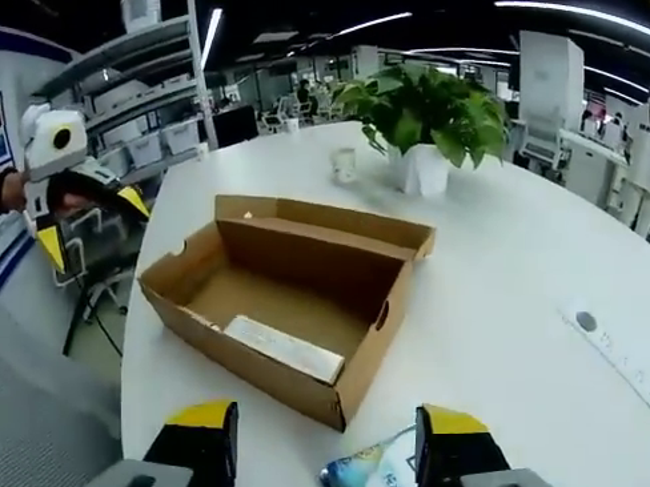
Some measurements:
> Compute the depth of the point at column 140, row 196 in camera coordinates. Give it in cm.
Somewhere near 25 centimetres.
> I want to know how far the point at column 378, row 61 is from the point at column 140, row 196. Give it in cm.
My estimate is 670 centimetres.
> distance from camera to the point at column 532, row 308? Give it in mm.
Roughly 301 millimetres.
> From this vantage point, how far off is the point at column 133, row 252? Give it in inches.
Depth: 71 inches.
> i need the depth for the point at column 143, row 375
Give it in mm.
Looks like 270 millimetres.
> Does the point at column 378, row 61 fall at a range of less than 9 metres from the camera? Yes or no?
yes
